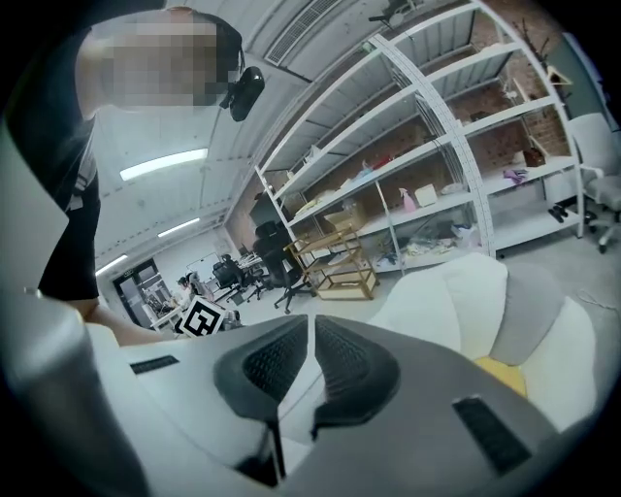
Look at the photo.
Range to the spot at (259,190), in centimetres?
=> Its depth is about 311.3 centimetres.
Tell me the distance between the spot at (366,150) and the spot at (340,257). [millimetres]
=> 1295 millimetres or so.
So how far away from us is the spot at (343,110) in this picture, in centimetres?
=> Close to 124.7 centimetres.
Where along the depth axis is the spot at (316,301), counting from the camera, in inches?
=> Looks like 68.8 inches.
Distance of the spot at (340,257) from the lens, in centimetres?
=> Estimated at 137.8 centimetres.
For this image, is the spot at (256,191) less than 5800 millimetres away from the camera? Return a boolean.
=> true
